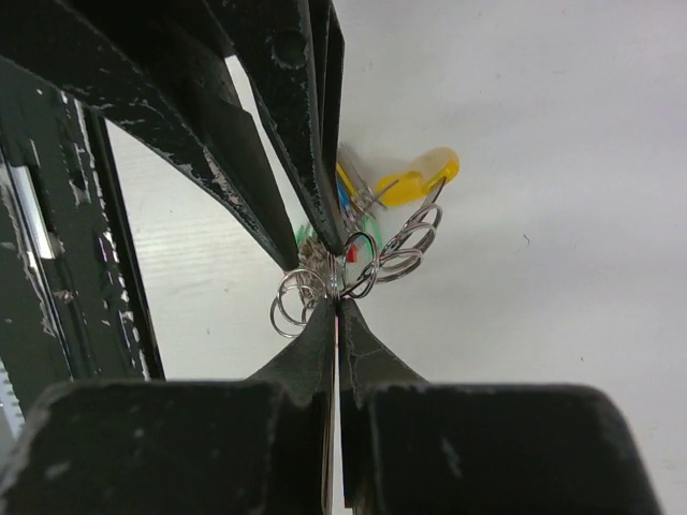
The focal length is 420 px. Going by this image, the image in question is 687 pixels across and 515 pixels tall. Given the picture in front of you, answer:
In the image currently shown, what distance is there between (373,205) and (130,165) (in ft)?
0.59

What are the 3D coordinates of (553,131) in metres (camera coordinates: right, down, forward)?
(0.155, -0.094, 0.308)

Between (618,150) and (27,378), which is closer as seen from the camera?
(618,150)

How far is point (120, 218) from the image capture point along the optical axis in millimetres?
314

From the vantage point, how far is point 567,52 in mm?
293

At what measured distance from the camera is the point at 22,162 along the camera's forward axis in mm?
297

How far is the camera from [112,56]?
3.26 inches

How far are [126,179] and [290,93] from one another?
25.6cm

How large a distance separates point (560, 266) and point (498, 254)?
5.4cm

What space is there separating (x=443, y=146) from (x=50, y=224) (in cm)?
29.9

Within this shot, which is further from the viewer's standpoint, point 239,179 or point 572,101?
point 572,101

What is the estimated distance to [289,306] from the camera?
34.0cm

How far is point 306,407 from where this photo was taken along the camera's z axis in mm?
43

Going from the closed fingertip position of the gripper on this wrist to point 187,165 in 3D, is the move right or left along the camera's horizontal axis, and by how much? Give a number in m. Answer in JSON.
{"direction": "left", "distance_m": 0.040}

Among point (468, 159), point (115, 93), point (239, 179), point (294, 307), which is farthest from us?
point (294, 307)

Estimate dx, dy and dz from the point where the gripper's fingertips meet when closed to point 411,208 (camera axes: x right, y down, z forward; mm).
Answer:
(54, -55, 171)

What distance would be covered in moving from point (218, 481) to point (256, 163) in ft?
0.40

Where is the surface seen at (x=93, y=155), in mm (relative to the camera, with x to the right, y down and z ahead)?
(-180, -75, 300)

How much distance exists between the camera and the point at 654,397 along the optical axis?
1.237 feet

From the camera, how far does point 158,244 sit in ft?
1.05

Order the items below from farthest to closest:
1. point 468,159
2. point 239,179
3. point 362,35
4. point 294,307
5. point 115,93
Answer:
point 294,307, point 468,159, point 362,35, point 239,179, point 115,93

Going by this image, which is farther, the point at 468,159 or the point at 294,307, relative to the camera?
the point at 294,307

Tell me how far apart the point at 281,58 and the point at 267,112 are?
1.4cm

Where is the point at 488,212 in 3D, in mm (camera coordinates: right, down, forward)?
(113, -36, 323)

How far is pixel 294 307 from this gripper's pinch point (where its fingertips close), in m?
0.20

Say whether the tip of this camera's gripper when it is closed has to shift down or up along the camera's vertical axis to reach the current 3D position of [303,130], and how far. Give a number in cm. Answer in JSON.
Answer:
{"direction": "up", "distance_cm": 5.0}

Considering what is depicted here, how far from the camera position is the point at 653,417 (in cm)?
38.3
